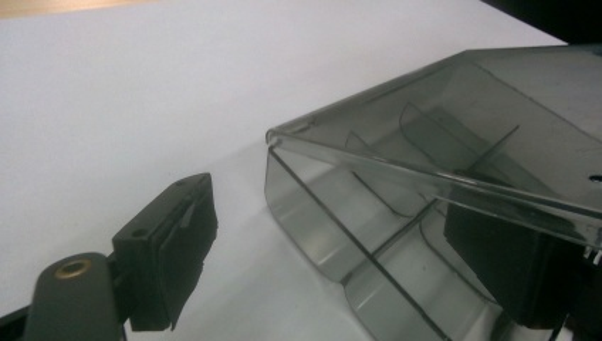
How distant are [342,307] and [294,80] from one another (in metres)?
0.175

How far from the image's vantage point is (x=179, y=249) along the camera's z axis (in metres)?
0.072

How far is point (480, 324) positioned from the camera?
0.488 feet

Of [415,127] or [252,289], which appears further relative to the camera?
[415,127]

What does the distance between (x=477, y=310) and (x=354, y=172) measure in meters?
0.097

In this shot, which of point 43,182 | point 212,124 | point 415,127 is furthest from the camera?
point 415,127

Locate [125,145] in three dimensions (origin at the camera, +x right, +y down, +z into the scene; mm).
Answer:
(-102, -15, 178)

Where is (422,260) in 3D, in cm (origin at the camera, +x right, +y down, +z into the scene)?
(6.5, 4.8, 16.4)

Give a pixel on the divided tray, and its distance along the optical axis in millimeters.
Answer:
(334, 219), 119 millimeters

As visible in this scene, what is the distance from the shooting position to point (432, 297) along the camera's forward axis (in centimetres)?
15.2

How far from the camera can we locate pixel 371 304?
0.126 metres

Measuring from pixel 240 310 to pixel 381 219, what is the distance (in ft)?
0.297

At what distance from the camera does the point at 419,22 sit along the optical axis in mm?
378

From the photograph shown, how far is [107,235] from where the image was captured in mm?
144

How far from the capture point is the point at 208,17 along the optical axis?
0.939 feet

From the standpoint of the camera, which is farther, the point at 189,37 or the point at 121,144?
the point at 189,37

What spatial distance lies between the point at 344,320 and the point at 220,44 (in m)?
0.232

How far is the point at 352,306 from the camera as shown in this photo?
0.140m
